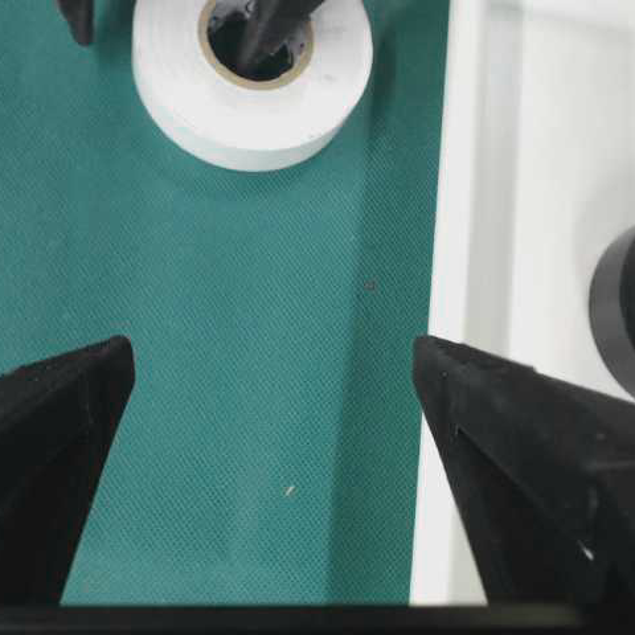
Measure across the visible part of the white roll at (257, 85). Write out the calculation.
Real size ≈ 7.2 cm
Endpoints: (136, 85), (365, 85)
Apparent size = 365 − 136 = 229 px
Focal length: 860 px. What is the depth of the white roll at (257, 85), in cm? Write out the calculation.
Distance from the camera = focal length × real size ÷ apparent size = 860 × 7.2 ÷ 229 = 27.0 cm
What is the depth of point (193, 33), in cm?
26.2
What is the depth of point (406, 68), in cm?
29.7
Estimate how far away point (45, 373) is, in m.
0.126
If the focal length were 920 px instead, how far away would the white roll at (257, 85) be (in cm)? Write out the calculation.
Distance from the camera = focal length × real size ÷ apparent size = 920 × 7.2 ÷ 229 = 28.9 cm
